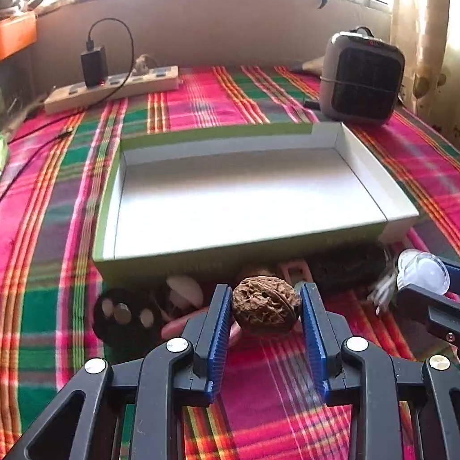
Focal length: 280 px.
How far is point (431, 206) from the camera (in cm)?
26.7
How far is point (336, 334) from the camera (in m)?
0.084
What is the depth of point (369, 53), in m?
0.298
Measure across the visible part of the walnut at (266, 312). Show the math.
True size: about 2.5 cm
Opposite edges: (266, 276), (266, 336)
Apparent size = 336 - 276 = 60 px
